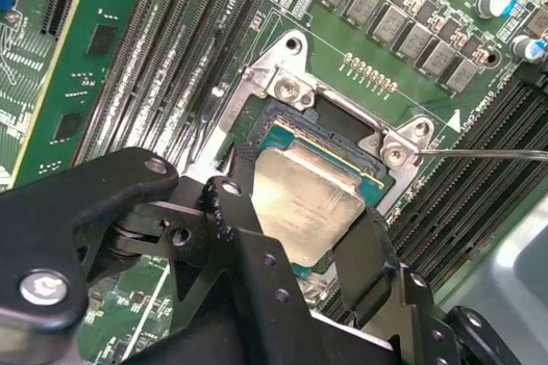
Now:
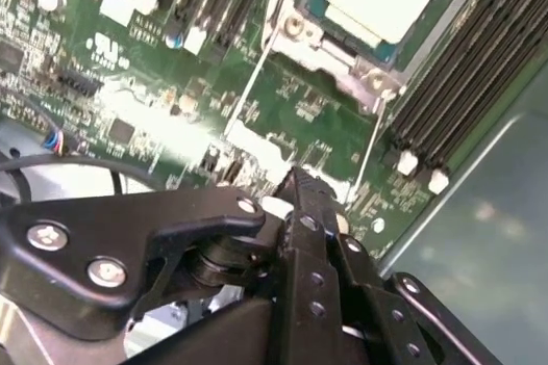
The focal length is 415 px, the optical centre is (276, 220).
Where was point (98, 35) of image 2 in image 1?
out of view
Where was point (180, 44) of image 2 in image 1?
hidden
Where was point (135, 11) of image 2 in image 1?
hidden
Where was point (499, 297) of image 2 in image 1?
out of view
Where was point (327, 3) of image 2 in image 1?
hidden
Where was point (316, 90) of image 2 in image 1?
hidden
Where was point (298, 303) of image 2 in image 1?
on the gripper
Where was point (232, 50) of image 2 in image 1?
hidden
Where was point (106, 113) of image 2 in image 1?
hidden
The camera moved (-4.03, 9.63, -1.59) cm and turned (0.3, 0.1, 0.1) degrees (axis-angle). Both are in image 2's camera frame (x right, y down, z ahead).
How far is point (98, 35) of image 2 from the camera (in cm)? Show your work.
Same point in image 1: out of view, so can't triangulate
Depth ~ 18.8 cm
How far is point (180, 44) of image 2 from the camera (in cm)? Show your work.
Same point in image 1: hidden, so can't triangulate
Depth ~ 19.0 cm
